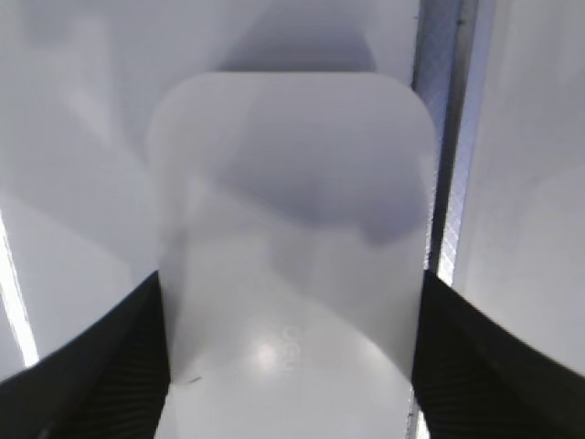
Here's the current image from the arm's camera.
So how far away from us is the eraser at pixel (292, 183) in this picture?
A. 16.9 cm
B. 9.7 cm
B

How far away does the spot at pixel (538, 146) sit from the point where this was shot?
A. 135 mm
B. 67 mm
A

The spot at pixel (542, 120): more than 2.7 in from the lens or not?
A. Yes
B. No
A

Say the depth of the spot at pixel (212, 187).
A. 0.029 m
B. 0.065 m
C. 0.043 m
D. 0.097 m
D

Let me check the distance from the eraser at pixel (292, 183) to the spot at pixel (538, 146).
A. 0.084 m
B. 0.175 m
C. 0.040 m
A

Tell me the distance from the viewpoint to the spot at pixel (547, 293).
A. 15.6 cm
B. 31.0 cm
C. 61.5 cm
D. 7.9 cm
A

